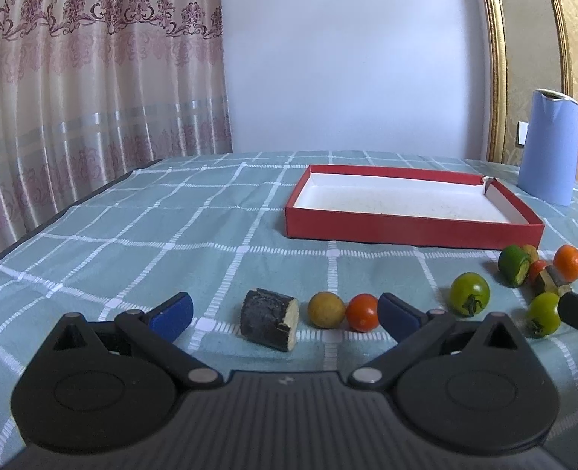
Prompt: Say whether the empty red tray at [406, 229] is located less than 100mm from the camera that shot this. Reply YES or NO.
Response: NO

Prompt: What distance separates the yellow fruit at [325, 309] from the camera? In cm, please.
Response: 18

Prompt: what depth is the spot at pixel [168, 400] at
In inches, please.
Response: 2

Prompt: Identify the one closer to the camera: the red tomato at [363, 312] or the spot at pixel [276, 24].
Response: red tomato at [363, 312]

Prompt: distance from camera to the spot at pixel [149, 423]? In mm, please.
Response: 41

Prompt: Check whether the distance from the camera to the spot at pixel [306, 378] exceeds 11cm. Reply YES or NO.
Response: NO

